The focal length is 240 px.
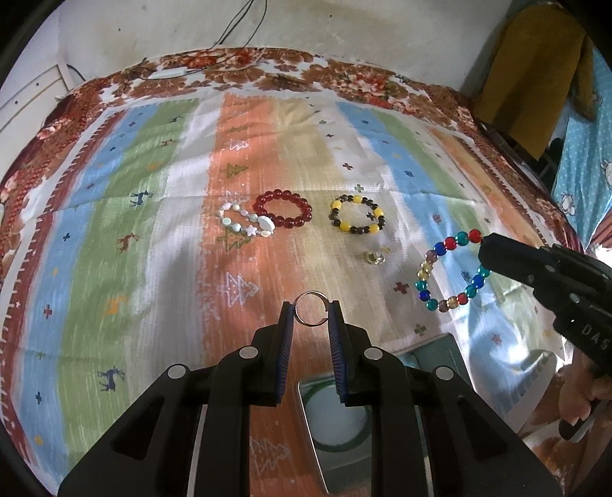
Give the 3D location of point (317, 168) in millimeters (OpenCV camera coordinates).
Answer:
(12, -137, 369)

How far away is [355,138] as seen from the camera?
1.508 feet

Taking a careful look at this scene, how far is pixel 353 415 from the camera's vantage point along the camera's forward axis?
0.587ft

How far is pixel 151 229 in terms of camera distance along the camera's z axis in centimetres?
24.3

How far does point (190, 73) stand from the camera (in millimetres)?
551

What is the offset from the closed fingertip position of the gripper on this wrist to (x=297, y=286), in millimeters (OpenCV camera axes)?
(-13, 1, 118)

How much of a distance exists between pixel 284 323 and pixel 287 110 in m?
0.538

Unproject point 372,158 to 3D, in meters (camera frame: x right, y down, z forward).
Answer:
(0.121, -0.184, 0.422)

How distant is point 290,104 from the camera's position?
0.514 metres

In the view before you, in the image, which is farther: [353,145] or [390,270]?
[353,145]

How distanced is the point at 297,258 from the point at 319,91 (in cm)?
62.2

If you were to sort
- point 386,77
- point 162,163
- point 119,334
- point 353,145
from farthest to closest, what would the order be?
point 386,77 → point 353,145 → point 162,163 → point 119,334

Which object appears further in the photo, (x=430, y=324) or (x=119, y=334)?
(x=430, y=324)

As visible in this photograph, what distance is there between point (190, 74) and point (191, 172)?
23.00 inches

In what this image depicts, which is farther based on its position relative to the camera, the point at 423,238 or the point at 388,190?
the point at 388,190

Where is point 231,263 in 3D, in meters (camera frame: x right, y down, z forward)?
(-0.086, 0.012, 0.246)

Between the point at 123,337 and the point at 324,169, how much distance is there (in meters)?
0.364

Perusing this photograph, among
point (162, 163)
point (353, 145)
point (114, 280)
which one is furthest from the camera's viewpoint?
point (353, 145)

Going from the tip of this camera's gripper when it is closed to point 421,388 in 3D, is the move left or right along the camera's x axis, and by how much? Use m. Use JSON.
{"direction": "right", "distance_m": 0.037}

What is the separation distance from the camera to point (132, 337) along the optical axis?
0.169 m

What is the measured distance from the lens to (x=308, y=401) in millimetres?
181

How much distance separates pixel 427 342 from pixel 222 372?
0.560 ft

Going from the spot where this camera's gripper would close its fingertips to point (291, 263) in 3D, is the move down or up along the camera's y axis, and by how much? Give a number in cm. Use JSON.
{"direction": "up", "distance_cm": 2.2}

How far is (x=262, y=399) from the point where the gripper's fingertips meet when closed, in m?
0.069

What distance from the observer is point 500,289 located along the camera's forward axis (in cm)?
30.9

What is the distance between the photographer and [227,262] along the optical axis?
0.246 metres

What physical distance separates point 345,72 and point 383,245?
80.3 cm
